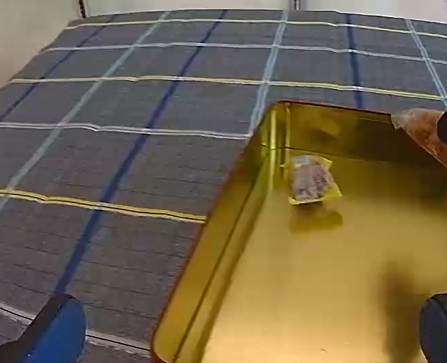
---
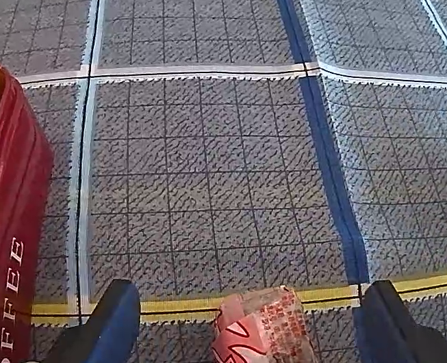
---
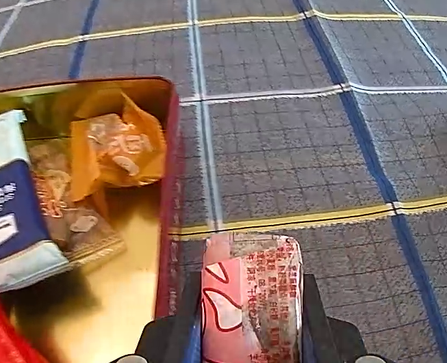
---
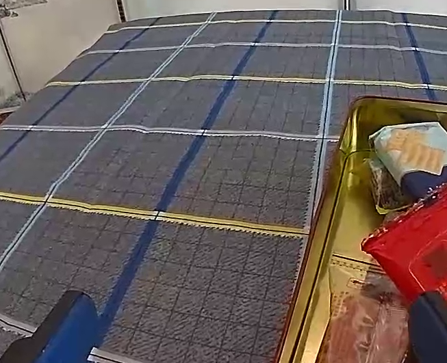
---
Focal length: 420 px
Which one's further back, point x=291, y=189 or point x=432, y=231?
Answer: Point x=291, y=189.
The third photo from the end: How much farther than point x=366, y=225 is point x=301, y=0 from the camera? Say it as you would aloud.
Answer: Six centimetres.
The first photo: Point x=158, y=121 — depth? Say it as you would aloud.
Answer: Forty-two centimetres.
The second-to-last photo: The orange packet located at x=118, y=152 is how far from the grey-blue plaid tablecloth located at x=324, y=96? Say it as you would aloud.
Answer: Sixteen centimetres.
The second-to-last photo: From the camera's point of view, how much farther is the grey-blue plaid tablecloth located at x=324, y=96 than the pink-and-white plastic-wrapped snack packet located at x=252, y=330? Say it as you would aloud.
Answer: Twenty-one centimetres.
